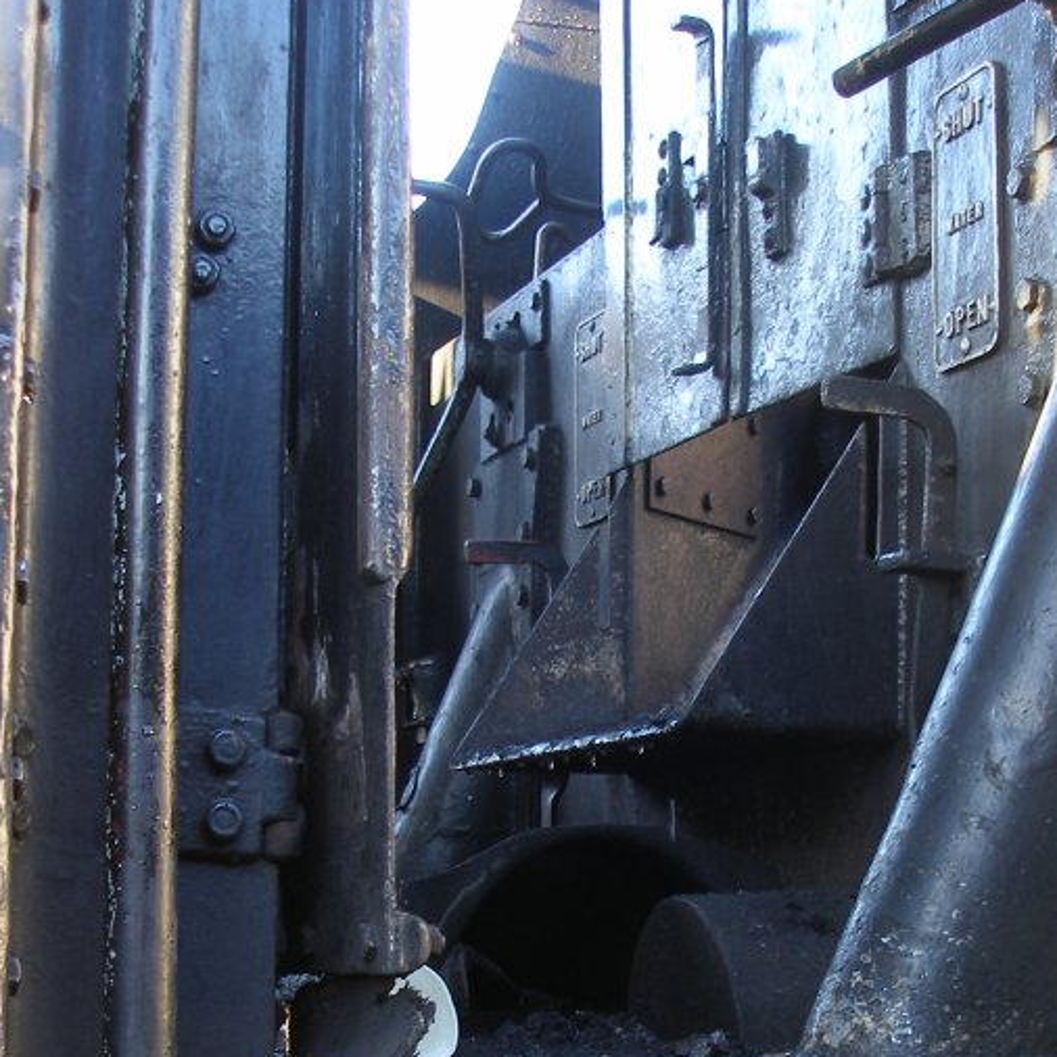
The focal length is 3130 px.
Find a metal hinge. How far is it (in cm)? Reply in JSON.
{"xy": [239, 782], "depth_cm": 181.9}
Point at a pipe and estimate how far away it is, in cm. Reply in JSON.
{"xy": [999, 826], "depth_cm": 237.8}
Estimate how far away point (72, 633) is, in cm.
173.0
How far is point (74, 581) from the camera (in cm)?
173.3
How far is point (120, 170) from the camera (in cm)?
173.8
